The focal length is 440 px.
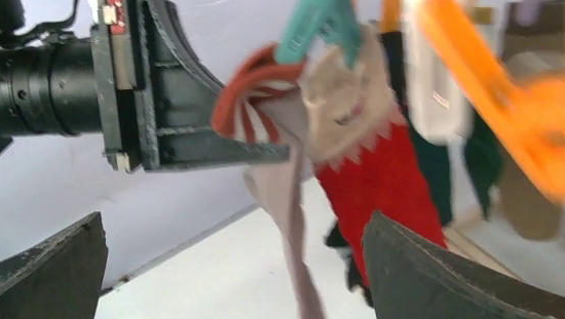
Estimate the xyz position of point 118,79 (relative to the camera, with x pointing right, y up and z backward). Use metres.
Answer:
(-0.089, 0.043, -0.233)

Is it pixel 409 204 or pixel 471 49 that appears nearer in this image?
pixel 471 49

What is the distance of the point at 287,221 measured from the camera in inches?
11.29

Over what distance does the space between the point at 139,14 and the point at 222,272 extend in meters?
0.511

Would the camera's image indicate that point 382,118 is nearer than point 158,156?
No

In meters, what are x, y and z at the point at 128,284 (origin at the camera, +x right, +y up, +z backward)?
(-0.250, -0.204, -0.696)

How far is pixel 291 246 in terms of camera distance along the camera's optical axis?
298 millimetres

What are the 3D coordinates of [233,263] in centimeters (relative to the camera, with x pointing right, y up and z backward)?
(-7.7, -16.2, -68.5)

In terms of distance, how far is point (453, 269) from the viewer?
0.323 feet

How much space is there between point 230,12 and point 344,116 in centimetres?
43.7

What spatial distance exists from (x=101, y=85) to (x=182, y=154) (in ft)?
0.194

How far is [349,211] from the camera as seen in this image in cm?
33.1

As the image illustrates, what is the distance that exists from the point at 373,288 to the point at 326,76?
0.136 meters

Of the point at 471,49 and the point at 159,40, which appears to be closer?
the point at 471,49

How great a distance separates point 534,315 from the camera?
0.071 m

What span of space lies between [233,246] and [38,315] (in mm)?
631

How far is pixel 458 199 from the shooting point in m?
0.679

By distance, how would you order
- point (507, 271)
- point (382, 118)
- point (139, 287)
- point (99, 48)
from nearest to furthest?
1. point (99, 48)
2. point (382, 118)
3. point (507, 271)
4. point (139, 287)

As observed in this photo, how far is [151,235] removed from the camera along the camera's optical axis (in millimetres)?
768

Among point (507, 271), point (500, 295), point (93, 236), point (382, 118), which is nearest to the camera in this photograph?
point (500, 295)

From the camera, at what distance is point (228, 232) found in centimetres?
73.7

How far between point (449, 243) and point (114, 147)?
512mm

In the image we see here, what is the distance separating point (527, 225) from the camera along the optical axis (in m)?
0.563
